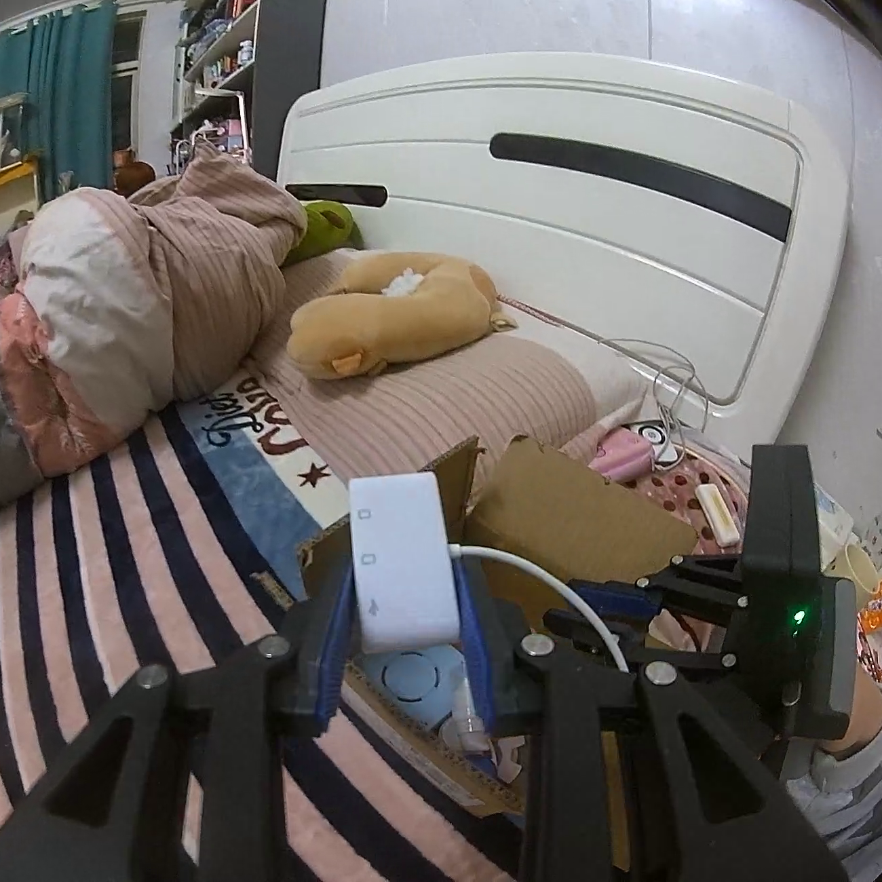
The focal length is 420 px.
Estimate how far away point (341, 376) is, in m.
0.493
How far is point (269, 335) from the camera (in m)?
0.640
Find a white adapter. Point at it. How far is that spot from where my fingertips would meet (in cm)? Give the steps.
Where the fingertips would meet: pixel (404, 567), depth ≈ 13.1 cm
White adapter: pixel (408, 608), depth ≈ 10.9 cm
Forward = object depth − fingertip depth = 10.9 − 13.1 = -2.2 cm
Right of the fingertips ≈ 0.1 cm
Down from the fingertips ≈ 0.6 cm
Distance = √(forward² + right² + down²) = √((-2.2)² + 0.1² + 0.6²) = 2.3 cm
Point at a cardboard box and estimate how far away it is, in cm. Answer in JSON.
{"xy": [543, 507], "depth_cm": 25.9}
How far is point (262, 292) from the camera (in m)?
0.542
